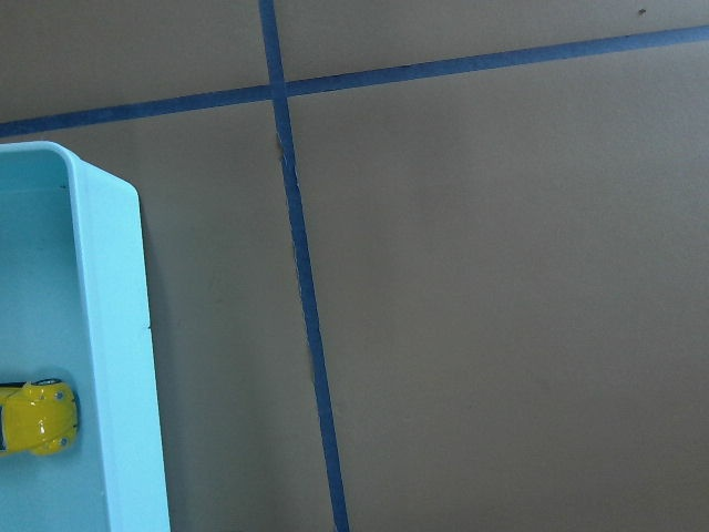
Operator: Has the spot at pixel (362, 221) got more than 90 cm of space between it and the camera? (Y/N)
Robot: N
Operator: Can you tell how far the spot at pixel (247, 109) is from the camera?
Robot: 35.8 cm
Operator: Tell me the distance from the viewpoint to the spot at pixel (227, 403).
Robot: 36.8 cm
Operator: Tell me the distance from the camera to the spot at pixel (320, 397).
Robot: 36.9 cm
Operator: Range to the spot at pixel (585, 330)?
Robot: 37.1 cm
